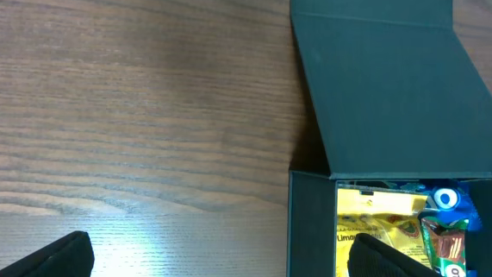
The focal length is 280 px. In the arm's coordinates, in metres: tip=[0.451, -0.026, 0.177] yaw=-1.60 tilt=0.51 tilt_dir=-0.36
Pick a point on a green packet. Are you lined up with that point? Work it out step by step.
Green packet: at (443, 236)
Going straight down, the gripper lands at: (183, 185)
Error right in the picture ≈ 0.216 m
Error up in the picture ≈ -0.037 m
Picture right, in the arm's axes = (cos(yaw), sin(yaw)) = (cos(-1.60), sin(-1.60)) = (-0.029, -1.000)
Picture up, in the arm's axes = (-sin(yaw), cos(yaw)) = (1.000, -0.029)
Move = error right * picture right + error up * picture up = 0.216 * (-0.029, -1.000) + (-0.037) * (1.000, -0.029) = (-0.043, -0.215) m
Target = tip + move = (0.451, -0.026) + (-0.043, -0.215) = (0.408, -0.241) m
Length of the move = sqrt((-0.043)^2 + (-0.215)^2) = 0.219 m
Lined up (within 0.02 m)? 0.219 >= 0.02, so no
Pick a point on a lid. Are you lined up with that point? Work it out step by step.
Lid: at (401, 96)
Going straight down, the gripper lands at: (183, 185)
Error right in the picture ≈ 0.198 m
Error up in the picture ≈ 0.088 m
Picture right, in the arm's axes = (cos(yaw), sin(yaw)) = (cos(-1.60), sin(-1.60)) = (-0.029, -1.000)
Picture up, in the arm's axes = (-sin(yaw), cos(yaw)) = (1.000, -0.029)
Move = error right * picture right + error up * picture up = 0.198 * (-0.029, -1.000) + 0.088 * (1.000, -0.029) = (0.082, -0.201) m
Target = tip + move = (0.451, -0.026) + (0.082, -0.201) = (0.533, -0.227) m
Length of the move = sqrt(0.082^2 + (-0.201)^2) = 0.217 m
Lined up (within 0.02 m)? 0.217 >= 0.02, so no
